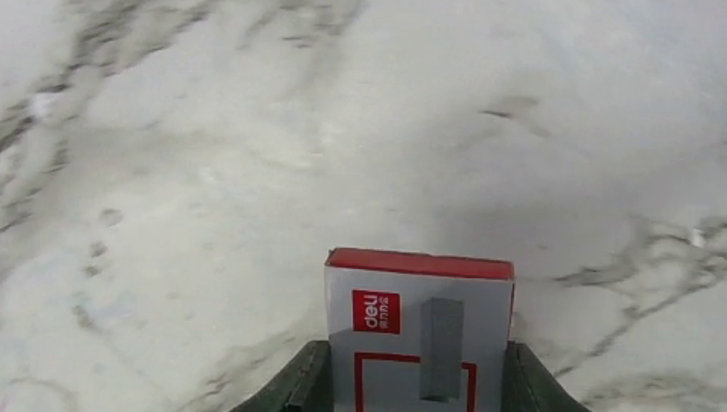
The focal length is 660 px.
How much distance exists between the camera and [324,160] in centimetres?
19.0

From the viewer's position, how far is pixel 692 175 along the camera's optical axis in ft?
0.54

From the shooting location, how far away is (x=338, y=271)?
135 millimetres

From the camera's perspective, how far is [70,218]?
0.21m

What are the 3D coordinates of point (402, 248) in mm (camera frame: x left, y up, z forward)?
(-11, -12, 189)

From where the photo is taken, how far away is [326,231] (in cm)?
19.4

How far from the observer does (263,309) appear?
20.3 centimetres

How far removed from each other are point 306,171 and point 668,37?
0.335 ft

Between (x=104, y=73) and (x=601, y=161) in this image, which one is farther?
(x=104, y=73)

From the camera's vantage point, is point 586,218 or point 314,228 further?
point 314,228

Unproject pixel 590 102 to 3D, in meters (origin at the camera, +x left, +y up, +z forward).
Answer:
(-0.059, 0.027, 0.169)

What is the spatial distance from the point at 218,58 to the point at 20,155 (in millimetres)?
71

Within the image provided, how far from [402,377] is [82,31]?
0.444ft

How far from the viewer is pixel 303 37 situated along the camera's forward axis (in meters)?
0.18

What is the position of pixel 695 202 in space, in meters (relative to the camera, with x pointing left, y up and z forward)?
(-0.088, 0.001, 0.166)

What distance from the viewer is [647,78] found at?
16.5 cm

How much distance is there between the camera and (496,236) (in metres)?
0.18

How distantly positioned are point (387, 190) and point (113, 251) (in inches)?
3.47

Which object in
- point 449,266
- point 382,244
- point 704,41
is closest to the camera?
point 449,266

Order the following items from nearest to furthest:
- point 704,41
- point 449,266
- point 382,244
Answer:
point 449,266, point 704,41, point 382,244

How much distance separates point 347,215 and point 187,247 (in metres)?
0.05

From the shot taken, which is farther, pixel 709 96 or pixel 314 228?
pixel 314 228

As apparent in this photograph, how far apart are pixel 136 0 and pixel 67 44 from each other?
0.98 inches
